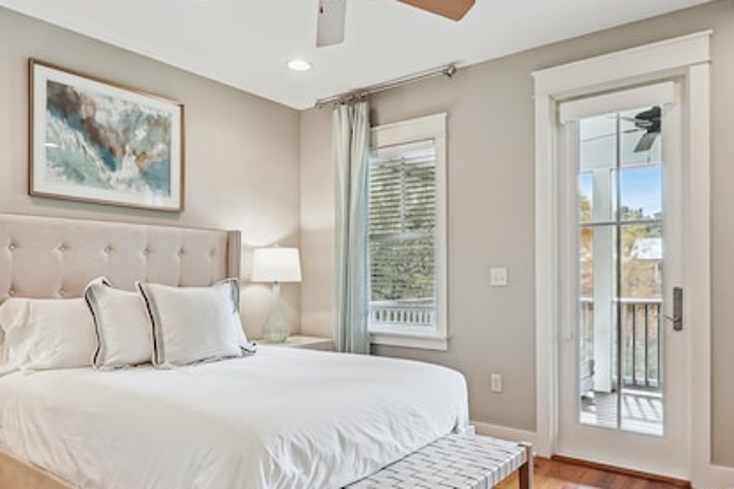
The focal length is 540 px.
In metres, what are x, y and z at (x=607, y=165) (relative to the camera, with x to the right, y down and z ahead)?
(1.48, -0.48, 3.31)

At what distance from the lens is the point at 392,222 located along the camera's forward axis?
13.8 ft

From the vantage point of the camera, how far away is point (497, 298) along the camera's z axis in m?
3.59

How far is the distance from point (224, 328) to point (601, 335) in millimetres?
2256

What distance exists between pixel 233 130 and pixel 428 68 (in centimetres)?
154

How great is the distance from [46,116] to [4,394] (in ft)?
5.15

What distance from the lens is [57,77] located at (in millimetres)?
3183

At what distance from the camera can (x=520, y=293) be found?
137 inches

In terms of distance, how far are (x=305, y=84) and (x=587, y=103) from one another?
2029 mm

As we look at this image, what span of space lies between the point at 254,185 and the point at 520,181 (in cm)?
207

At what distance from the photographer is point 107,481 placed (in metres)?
1.87

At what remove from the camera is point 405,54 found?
360 centimetres

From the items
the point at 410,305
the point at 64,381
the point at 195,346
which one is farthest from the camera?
the point at 410,305

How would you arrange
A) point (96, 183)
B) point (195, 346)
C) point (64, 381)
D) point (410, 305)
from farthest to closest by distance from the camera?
point (410, 305) → point (96, 183) → point (195, 346) → point (64, 381)

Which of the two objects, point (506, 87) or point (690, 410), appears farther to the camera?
point (506, 87)

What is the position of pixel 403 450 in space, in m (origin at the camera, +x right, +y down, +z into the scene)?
(0.15, 0.82, 2.10)

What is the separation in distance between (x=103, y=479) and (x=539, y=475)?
2.36 meters

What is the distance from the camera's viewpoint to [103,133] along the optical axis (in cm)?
339

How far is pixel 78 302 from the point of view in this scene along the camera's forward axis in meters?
2.84

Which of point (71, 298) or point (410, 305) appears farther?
point (410, 305)

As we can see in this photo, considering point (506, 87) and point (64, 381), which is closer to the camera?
point (64, 381)

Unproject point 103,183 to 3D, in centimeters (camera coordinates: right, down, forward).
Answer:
(-162, -37, 338)

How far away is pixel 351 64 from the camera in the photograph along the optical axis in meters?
3.79
